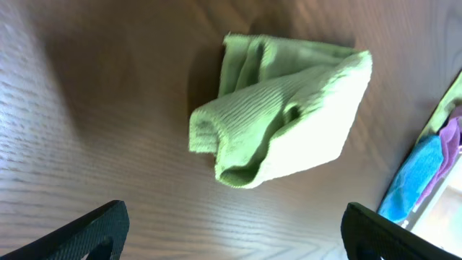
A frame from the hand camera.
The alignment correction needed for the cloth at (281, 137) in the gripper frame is 0.032 m to the right and 0.001 m up.
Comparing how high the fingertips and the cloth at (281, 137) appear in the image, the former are lower.
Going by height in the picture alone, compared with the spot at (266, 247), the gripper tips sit higher.
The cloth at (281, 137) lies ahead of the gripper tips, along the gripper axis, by 0.064 m.
